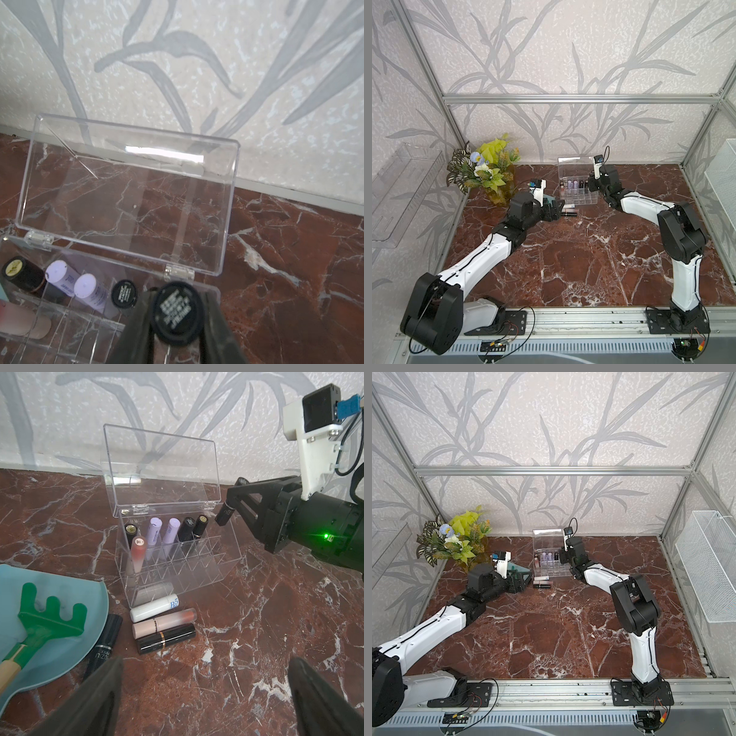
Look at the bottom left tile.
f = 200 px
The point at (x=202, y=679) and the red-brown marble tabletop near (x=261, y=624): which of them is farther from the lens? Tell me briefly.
The farther one is the red-brown marble tabletop near (x=261, y=624).
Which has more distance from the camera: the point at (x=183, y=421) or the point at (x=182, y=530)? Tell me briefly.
The point at (x=183, y=421), I'd say.
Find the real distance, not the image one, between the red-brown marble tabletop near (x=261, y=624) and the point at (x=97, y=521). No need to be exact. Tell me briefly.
About 33 centimeters, straight-line.
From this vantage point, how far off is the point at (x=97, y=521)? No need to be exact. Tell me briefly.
Maybe 37 centimeters.
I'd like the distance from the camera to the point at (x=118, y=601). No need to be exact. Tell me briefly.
That's 31 centimeters.
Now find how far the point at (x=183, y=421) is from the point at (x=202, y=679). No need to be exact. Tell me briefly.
It comes to 47 centimeters.
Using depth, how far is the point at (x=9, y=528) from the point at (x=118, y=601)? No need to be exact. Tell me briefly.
Roughly 18 centimeters in a straight line.
